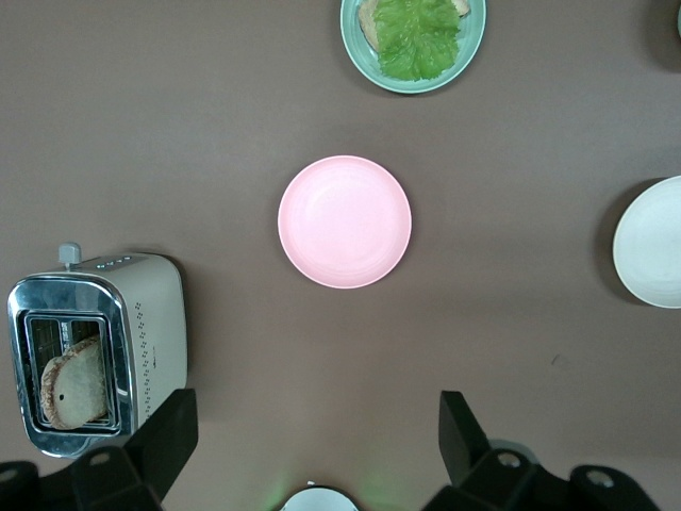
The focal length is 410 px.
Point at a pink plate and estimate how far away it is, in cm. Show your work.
Position in the image: (344, 208)
Opposite edges: (298, 175), (391, 268)
Apparent size = sqrt((391 - 298)^2 + (268 - 175)^2) = 132 px
True size ≈ 19.8 cm
Distance from the camera = focal length * true size / apparent size = 410 * 19.8 / 132 = 61.5 cm
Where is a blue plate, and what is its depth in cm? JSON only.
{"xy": [471, 27], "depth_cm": 56.4}
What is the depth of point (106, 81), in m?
0.616
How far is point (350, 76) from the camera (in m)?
0.599
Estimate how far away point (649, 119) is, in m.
0.589
